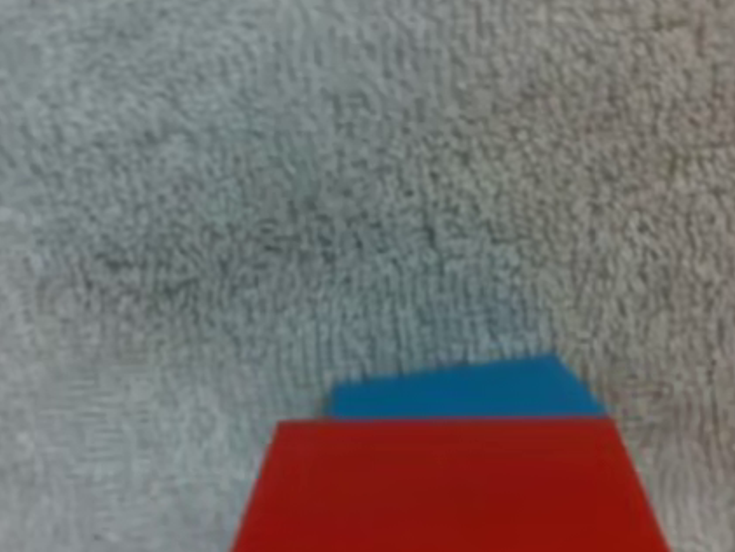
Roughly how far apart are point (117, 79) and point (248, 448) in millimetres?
63

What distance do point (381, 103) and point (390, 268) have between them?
2.6 cm

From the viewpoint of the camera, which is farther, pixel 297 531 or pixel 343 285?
pixel 343 285

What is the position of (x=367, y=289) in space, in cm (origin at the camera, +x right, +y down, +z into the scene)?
(0.0, 0.2, 17.6)

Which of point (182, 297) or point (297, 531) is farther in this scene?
point (182, 297)

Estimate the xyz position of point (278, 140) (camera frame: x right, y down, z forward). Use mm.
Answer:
(-14, -21, 171)

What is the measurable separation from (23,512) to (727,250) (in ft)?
0.414

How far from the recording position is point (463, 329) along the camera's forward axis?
0.177 metres

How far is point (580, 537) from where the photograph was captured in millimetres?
93

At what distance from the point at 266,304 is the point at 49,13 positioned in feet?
0.181

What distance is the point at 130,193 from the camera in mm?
171

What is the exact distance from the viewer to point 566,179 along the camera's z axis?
0.570 feet

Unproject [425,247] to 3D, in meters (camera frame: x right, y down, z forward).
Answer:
(0.009, -0.005, 0.175)

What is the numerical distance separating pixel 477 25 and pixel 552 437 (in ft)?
0.258

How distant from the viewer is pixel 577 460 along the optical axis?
0.357 ft

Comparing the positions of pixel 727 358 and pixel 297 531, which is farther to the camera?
pixel 727 358

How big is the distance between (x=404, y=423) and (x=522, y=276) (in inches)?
2.52

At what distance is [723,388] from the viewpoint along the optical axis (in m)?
0.181

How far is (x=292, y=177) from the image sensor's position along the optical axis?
172mm

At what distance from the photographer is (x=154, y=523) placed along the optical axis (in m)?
0.182

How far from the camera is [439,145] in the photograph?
0.172m
